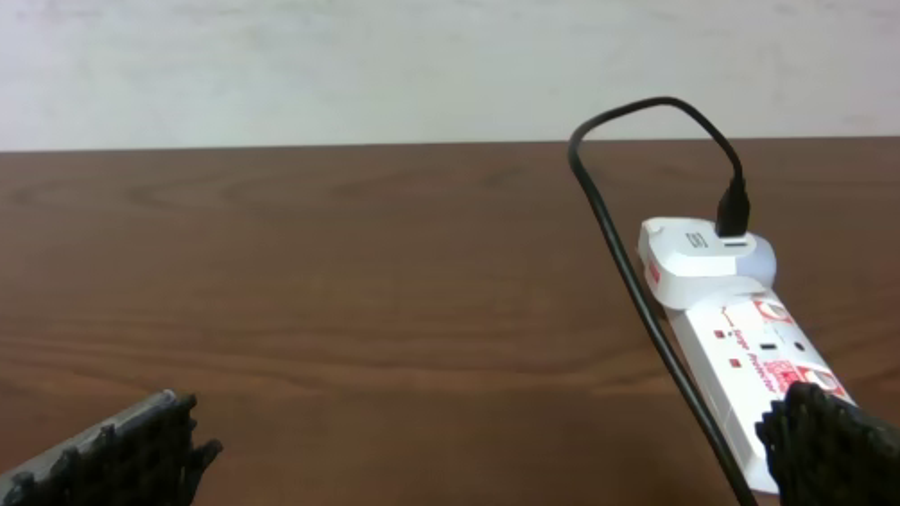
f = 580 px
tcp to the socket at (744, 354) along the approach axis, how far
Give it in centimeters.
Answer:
18.3 cm
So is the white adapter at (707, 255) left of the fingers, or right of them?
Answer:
right
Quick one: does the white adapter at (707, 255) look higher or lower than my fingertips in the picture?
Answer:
higher
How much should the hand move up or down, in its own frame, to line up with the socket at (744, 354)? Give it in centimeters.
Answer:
11.5 cm down
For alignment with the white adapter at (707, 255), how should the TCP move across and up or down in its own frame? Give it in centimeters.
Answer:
13.6 cm right, then 8.0 cm down
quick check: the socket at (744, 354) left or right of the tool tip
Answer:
right
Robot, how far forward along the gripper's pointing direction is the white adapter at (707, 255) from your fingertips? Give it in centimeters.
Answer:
23.0 cm
